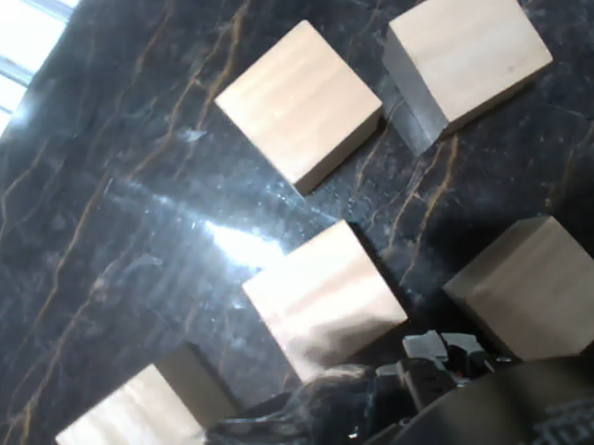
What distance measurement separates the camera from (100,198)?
0.34 m

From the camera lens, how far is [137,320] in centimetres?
33.5

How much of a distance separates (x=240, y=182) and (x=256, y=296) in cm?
8.7

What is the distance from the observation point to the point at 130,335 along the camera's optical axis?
0.34 m

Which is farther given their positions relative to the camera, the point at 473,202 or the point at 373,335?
the point at 473,202

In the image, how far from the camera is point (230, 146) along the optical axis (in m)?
0.34

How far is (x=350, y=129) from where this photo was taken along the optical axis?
0.27 m

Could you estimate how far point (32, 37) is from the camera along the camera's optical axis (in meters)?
0.35

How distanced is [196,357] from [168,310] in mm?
32

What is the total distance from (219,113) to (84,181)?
3.47 inches

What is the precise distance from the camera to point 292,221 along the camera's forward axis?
13.10 inches

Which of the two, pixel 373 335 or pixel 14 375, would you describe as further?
pixel 14 375

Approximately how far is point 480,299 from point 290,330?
9.4 cm

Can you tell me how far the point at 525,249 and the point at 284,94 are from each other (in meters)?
0.14

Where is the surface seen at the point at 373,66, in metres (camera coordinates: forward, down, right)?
(0.334, -0.094, 0.046)

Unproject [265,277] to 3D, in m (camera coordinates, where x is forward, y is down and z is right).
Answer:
(0.273, 0.027, -0.015)

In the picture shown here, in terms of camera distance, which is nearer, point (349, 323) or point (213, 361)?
point (349, 323)

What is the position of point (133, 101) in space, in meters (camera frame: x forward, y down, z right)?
(0.342, -0.071, -0.096)

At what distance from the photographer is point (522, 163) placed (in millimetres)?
325

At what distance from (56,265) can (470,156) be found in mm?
251

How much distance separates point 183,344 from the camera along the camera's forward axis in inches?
13.05
